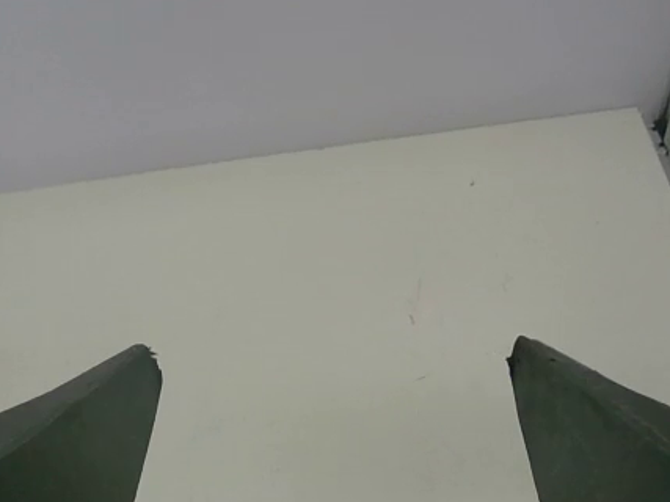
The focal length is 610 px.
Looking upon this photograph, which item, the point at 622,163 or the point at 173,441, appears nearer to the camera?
the point at 173,441

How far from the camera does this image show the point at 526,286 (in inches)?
24.51

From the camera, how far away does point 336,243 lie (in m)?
0.711

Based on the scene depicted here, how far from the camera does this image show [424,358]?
0.595 m

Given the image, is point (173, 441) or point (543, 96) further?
point (543, 96)

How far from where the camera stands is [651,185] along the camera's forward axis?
2.200 ft

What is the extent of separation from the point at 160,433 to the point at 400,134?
0.476 meters

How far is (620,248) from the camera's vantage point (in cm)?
62.8

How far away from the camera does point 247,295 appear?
2.267 ft

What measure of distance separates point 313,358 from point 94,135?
17.83 inches

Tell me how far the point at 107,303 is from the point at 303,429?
12.00 inches

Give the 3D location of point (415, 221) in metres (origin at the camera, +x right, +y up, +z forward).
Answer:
(0.092, 0.033, 0.708)

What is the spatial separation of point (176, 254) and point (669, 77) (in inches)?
24.90

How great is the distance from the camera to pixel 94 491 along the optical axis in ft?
0.358

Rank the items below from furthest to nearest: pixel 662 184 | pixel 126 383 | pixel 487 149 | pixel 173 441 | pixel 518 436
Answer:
pixel 487 149, pixel 662 184, pixel 173 441, pixel 518 436, pixel 126 383

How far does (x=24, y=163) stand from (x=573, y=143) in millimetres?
739

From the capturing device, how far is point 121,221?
2.668 ft

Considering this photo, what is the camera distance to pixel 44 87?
774 millimetres

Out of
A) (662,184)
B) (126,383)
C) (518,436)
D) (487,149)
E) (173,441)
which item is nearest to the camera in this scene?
(126,383)

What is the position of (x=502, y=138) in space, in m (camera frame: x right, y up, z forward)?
(0.208, 0.138, 0.763)

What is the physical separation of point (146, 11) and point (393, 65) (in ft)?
0.939

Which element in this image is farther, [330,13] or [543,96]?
[543,96]

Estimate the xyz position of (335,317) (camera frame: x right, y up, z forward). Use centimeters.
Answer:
(0.0, -7.1, 64.8)
